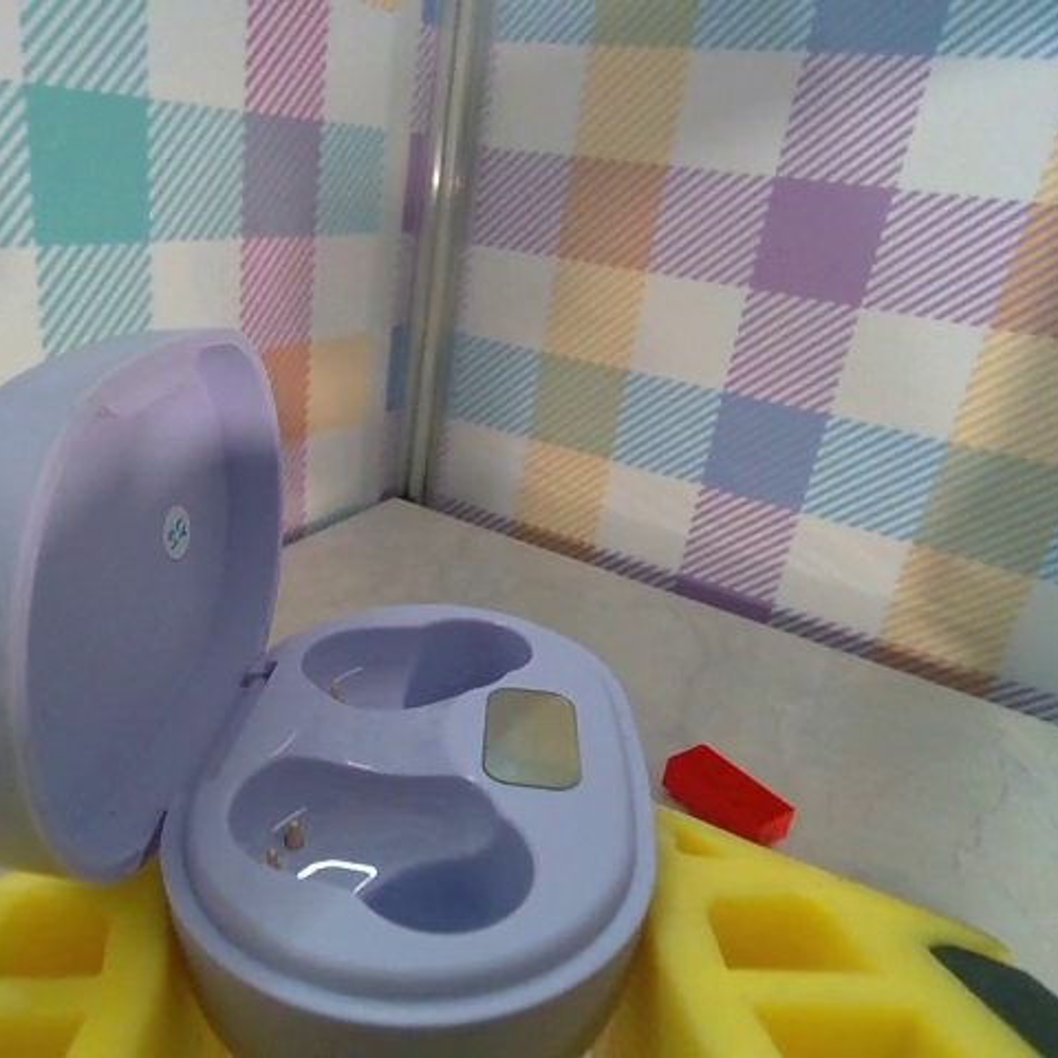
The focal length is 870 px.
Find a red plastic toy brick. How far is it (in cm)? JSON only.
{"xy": [706, 781], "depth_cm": 48.3}
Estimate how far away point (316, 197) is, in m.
0.708
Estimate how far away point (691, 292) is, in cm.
74.8
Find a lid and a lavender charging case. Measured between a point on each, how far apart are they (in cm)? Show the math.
Lid: at (93, 589), depth ~ 7.3 cm
Lavender charging case: at (391, 805), depth ~ 7.4 cm
Difference in the image plane ~ 3.1 cm
Depth difference = 7.4 - 7.3 = 0.1 cm
Total distance = sqrt(difference in the image plane**2 + depth difference**2) = sqrt(3.1**2 + 0.1**2) = 3.1 cm
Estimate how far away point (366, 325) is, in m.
0.819
